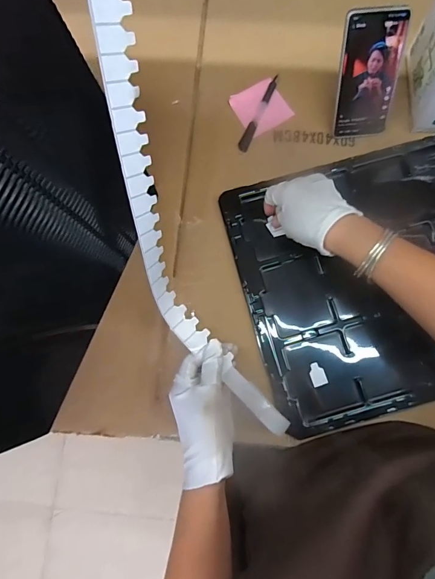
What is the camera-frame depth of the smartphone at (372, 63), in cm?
50.6
